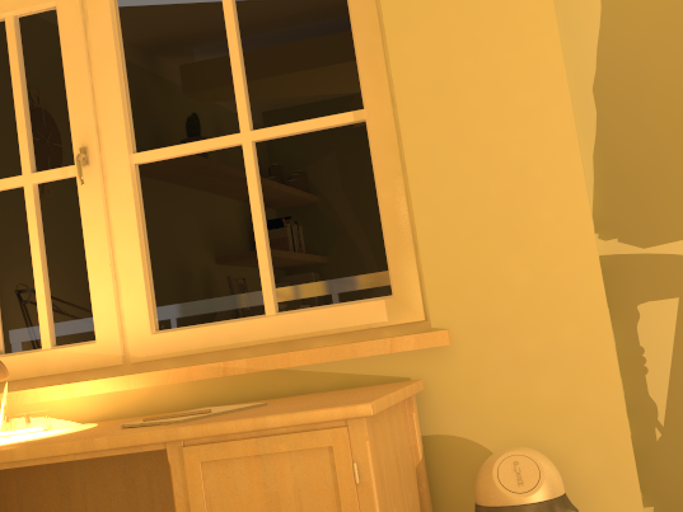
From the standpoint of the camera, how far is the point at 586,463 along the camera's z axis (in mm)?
2941

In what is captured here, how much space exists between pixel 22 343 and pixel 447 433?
1.36 m

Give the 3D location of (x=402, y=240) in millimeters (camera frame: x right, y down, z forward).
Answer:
(172, -44, 3196)

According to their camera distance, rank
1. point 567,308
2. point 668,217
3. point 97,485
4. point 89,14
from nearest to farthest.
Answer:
point 567,308, point 97,485, point 89,14, point 668,217

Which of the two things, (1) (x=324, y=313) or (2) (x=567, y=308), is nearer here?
(2) (x=567, y=308)

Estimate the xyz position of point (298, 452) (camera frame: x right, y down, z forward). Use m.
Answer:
(-0.09, 0.42, 2.41)

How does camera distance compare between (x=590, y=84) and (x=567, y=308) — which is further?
(x=590, y=84)

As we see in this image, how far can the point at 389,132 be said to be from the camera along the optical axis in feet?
10.5

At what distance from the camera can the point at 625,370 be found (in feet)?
14.0

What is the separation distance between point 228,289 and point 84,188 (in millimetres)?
550

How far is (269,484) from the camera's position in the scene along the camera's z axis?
7.95 ft

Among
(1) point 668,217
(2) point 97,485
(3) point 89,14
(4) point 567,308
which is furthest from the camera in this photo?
(1) point 668,217

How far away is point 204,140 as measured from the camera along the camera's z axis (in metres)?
3.35

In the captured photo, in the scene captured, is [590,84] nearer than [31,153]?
No

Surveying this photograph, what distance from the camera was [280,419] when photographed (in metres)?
2.40

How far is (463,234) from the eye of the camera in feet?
9.94

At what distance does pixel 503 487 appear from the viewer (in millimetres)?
2705

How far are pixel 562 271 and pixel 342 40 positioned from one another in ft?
3.08

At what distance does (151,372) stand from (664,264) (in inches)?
81.6

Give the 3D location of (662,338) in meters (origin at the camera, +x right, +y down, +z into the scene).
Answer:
(1.19, 0.31, 4.26)

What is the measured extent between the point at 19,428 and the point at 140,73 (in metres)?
1.12

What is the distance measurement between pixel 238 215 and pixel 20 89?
83cm

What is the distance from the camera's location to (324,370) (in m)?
3.11
